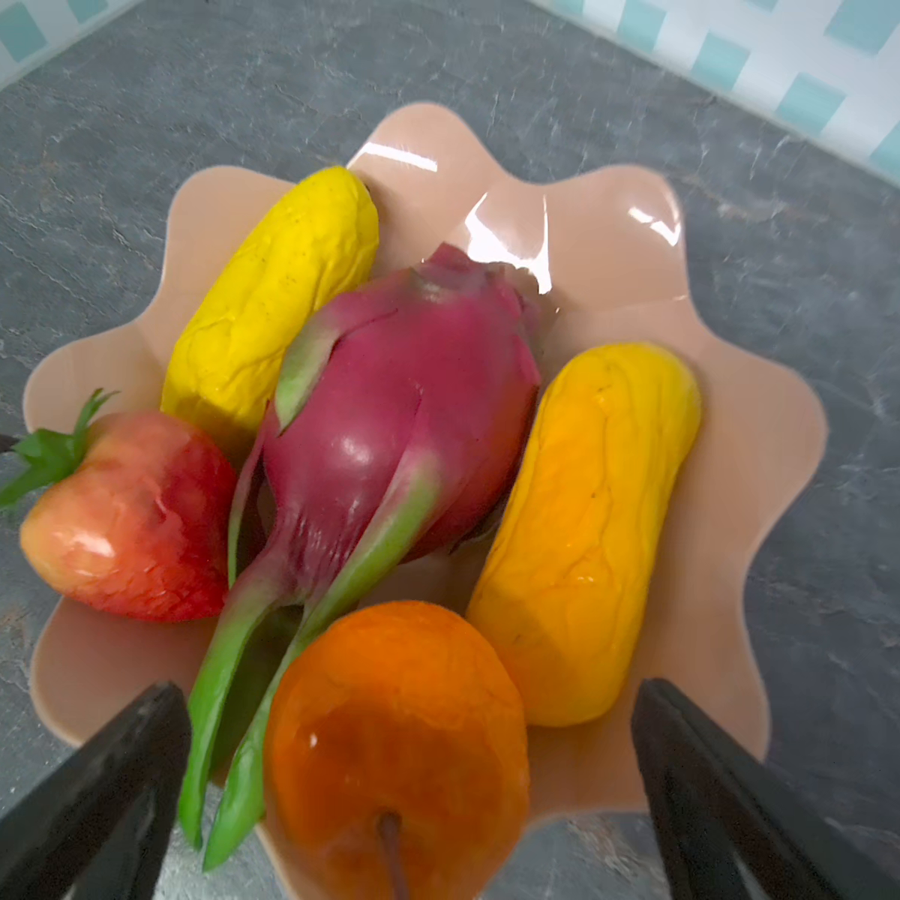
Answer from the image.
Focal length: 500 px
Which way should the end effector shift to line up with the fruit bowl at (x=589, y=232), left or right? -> right
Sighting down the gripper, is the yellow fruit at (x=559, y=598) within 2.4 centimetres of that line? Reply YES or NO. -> NO
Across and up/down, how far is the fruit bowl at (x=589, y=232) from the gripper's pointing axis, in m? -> Move 0.076 metres right and 0.062 metres up.
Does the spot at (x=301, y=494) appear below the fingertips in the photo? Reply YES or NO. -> NO.
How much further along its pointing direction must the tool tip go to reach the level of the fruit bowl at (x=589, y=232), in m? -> 0.155 metres or so.
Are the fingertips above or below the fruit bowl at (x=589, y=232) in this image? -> In the image, the fingertips are below the fruit bowl at (x=589, y=232).
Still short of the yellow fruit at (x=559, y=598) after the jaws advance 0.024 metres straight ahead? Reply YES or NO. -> YES
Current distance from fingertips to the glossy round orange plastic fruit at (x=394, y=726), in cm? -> I'd put it at 0.7 centimetres.
